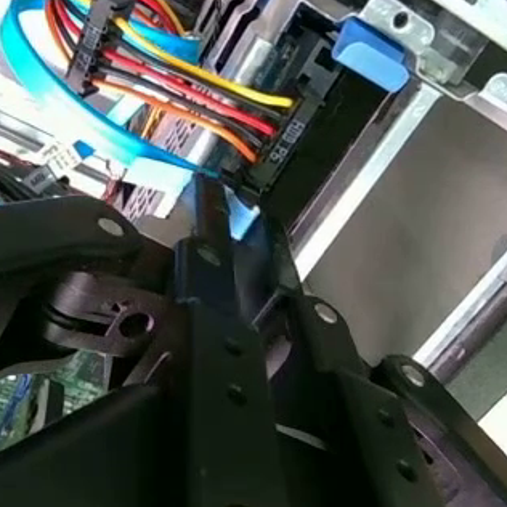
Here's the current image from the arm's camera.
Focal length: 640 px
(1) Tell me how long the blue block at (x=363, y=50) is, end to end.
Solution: That's around 18 mm.
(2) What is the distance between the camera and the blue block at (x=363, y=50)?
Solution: Roughly 135 mm from the viewpoint.
